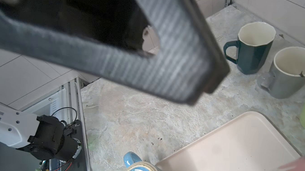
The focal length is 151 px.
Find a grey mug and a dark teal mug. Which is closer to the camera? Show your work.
Grey mug: pixel (291, 78), depth ≈ 32.0 cm
Dark teal mug: pixel (252, 55), depth ≈ 38.3 cm
Compare the depths: 32.0 < 38.3
Closer to the camera: grey mug
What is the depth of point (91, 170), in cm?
43.1
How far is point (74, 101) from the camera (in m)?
0.574
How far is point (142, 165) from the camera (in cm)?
28.3
